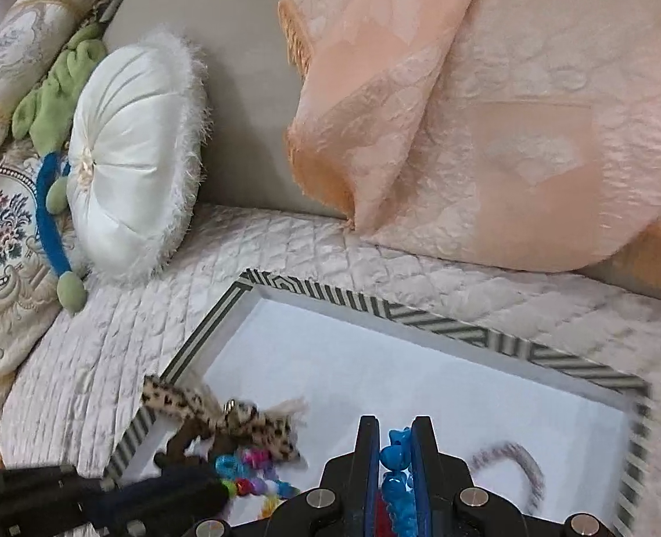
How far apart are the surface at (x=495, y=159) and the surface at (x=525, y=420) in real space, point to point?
approx 18.7cm
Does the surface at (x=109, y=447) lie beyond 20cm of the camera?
yes
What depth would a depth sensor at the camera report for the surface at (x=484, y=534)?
The depth is 5.3cm.
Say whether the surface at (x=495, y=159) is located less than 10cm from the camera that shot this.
no
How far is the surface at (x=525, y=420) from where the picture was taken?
It's 18.2cm away.
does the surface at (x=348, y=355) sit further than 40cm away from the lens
no
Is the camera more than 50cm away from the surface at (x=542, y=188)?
no
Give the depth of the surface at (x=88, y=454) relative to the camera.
The depth is 28.2cm.
